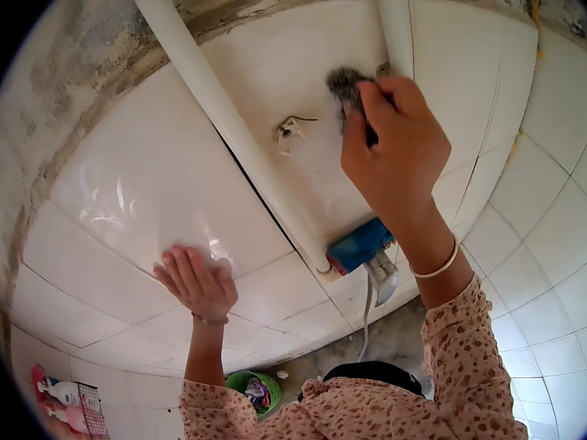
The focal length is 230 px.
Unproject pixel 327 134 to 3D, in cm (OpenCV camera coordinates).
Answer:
(3.3, -8.5, 21.2)

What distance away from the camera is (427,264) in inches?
7.90

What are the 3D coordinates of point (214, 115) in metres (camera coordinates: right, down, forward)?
(-0.060, -0.077, 0.148)

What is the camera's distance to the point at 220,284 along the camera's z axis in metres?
0.312

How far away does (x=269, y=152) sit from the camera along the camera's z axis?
0.201 meters

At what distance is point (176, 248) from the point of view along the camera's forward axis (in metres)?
0.250

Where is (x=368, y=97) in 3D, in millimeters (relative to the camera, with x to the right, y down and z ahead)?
(55, -94, 148)

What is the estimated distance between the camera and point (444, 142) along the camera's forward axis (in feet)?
0.475

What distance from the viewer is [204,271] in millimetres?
282

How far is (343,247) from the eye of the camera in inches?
13.59

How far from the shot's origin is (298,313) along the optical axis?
0.595m

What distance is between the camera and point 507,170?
0.405 metres
